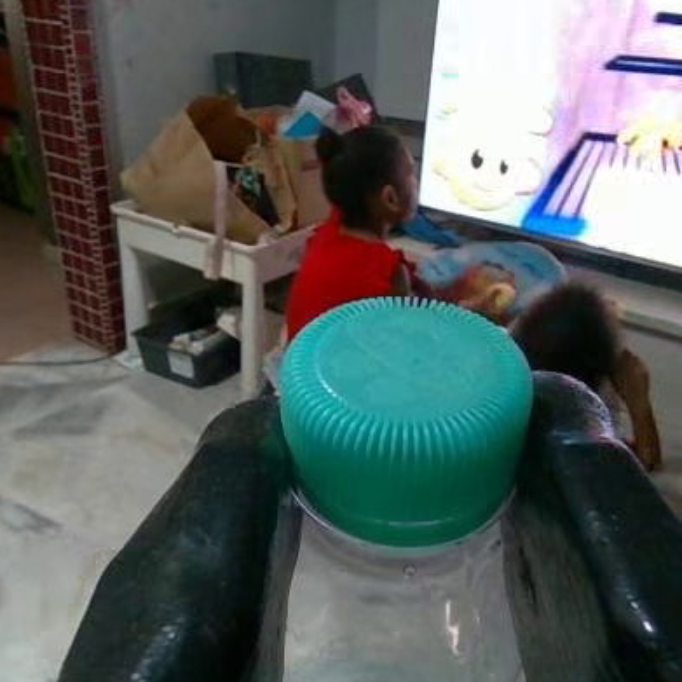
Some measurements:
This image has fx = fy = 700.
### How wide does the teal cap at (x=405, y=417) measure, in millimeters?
29 mm or so.

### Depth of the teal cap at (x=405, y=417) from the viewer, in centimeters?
7.3 cm, roughly.

